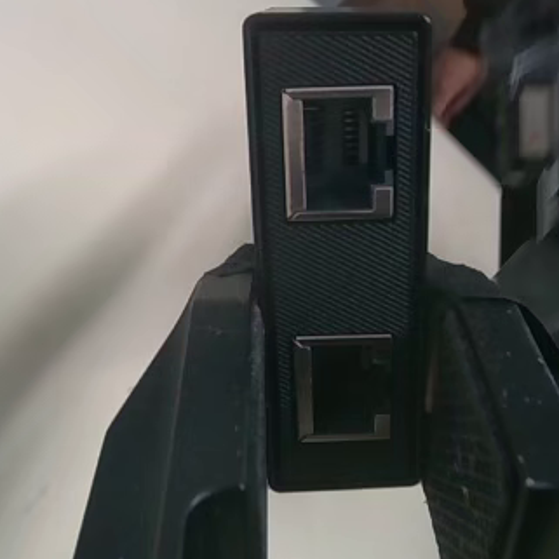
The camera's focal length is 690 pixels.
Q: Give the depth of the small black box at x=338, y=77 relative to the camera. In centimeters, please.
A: That's 8 centimeters.
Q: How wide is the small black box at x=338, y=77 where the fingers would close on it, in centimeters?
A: Just about 2 centimeters.
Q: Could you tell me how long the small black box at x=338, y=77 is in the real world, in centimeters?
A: It measures roughly 6 centimeters.
